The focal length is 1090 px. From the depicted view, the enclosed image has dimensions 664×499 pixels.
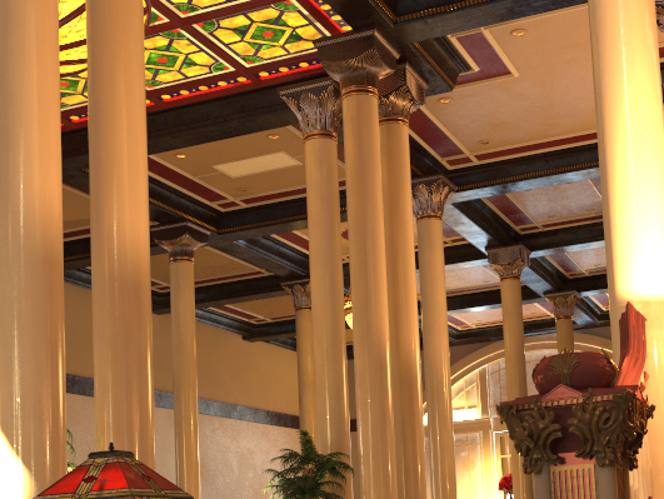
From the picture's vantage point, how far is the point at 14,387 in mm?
5865

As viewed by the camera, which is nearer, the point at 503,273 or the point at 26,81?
the point at 26,81

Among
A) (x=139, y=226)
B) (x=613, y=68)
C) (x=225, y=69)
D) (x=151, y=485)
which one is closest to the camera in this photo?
(x=151, y=485)

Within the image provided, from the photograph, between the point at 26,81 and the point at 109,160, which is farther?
the point at 109,160

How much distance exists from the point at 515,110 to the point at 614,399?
1063cm

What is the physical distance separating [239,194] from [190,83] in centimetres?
397

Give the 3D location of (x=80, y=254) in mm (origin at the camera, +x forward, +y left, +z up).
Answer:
(18371, 4047, -134)

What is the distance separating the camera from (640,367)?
5.03m

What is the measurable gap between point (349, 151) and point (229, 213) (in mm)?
6566

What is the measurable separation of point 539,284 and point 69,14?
13.3 m

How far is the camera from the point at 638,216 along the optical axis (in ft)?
18.0

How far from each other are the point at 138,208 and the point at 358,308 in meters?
3.85

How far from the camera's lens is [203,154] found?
14881 millimetres

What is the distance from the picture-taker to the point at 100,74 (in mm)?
7141

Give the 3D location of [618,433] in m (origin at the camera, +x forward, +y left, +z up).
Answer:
(3.50, -0.96, -0.60)

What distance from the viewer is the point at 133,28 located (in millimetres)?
7273

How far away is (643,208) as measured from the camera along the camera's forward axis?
5482 millimetres

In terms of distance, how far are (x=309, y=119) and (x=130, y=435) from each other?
20.1ft

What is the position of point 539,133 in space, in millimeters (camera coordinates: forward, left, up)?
(14546, -2718, 1515)

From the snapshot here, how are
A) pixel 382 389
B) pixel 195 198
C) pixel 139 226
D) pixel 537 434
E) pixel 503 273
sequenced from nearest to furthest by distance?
1. pixel 537 434
2. pixel 139 226
3. pixel 382 389
4. pixel 195 198
5. pixel 503 273

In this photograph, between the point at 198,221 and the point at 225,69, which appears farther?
the point at 198,221

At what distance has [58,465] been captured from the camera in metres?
5.83

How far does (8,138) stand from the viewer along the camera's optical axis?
6.23m
